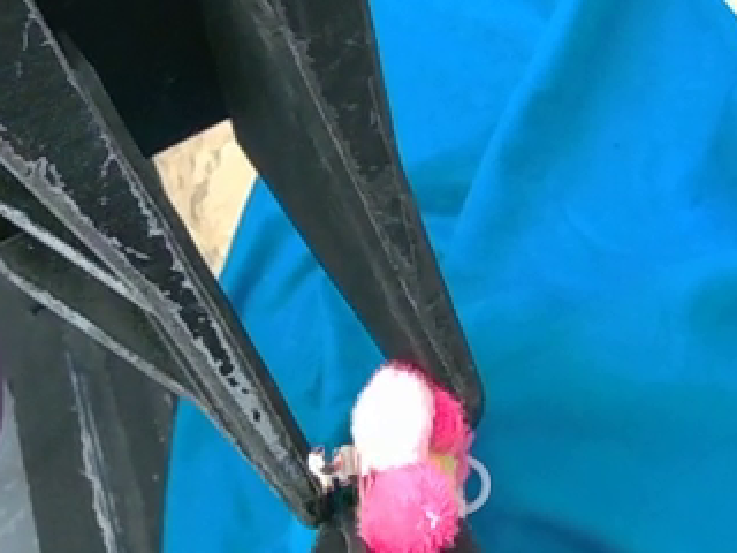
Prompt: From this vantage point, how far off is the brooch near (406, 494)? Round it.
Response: 13 cm

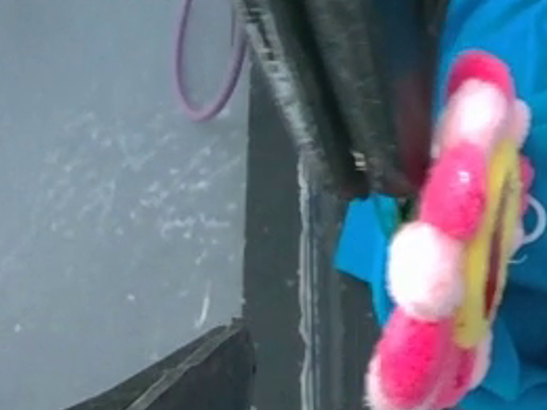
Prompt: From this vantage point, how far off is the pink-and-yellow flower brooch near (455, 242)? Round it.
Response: 14 cm

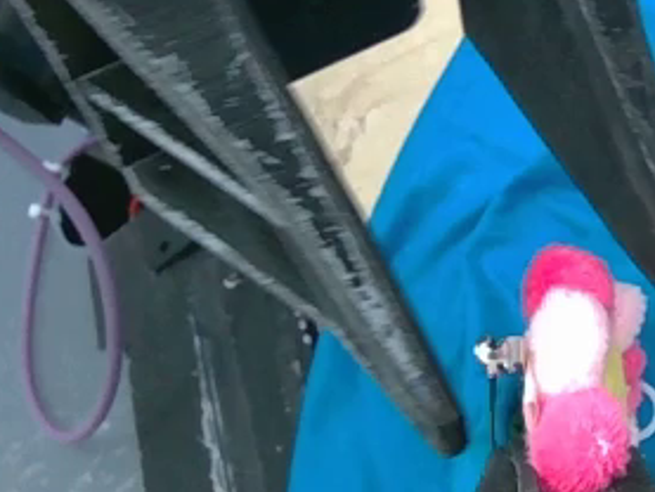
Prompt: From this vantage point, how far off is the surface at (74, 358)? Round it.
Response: 61 cm

